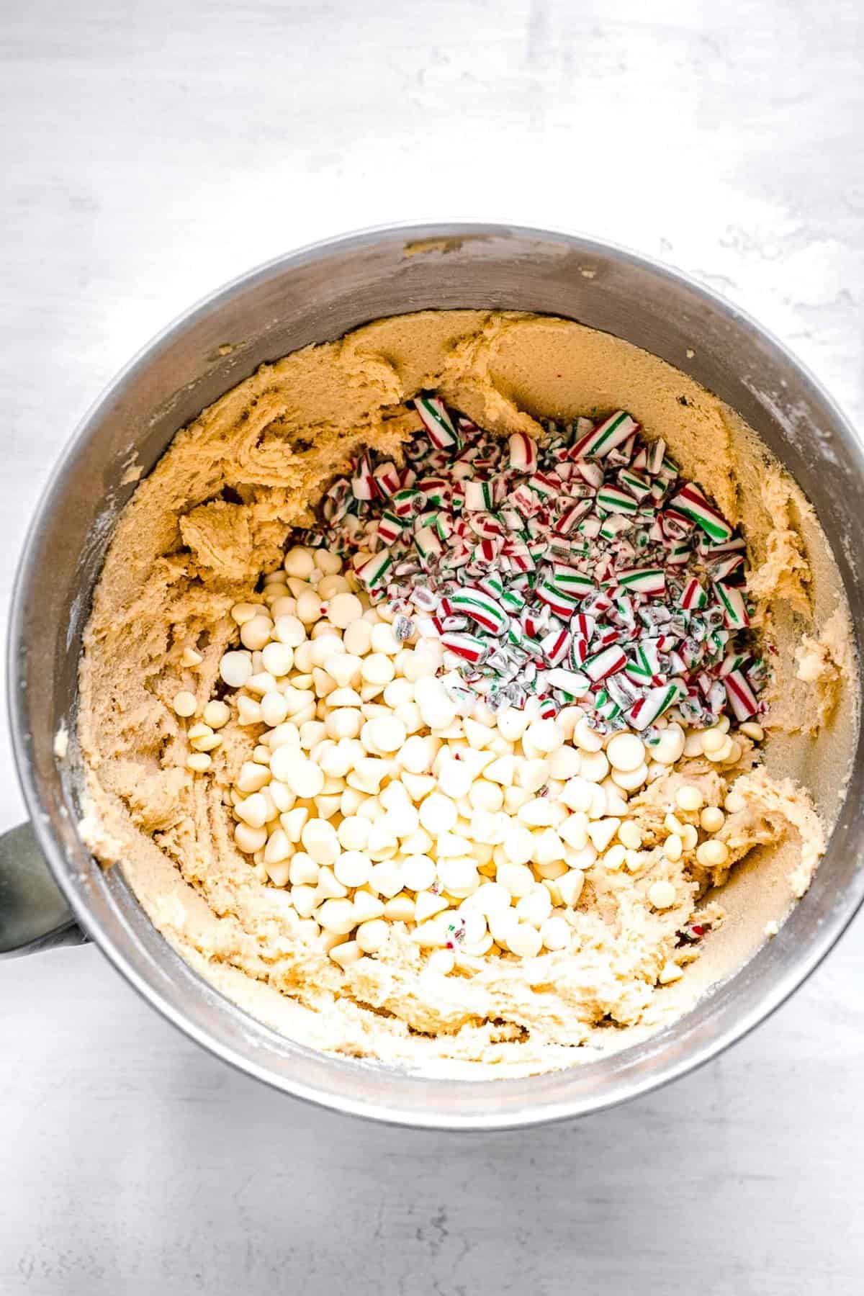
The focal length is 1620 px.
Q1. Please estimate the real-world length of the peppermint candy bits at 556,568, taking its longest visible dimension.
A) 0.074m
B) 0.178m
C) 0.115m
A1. C)

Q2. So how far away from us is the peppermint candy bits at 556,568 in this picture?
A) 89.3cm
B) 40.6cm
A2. B)

